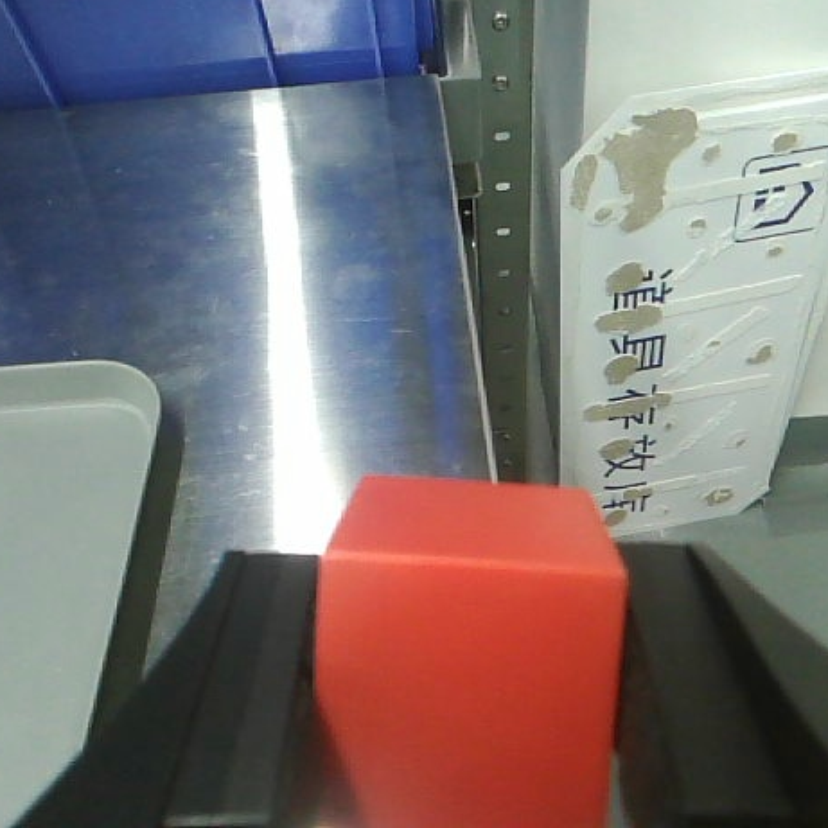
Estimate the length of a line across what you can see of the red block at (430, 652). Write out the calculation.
Actual size ≈ 3.2 cm
Edges: (317, 652), (620, 652)
Apparent size = 620 - 317 = 303 px
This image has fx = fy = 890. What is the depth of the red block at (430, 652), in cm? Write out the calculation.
Depth = focal length * actual size / apparent size = 890 * 3.2 / 303 = 9.4 cm
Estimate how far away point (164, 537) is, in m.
0.33
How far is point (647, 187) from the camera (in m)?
0.87
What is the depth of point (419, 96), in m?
0.54
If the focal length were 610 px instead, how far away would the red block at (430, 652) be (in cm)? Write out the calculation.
Depth = focal length * actual size / apparent size = 610 * 3.2 / 303 = 6.4 cm
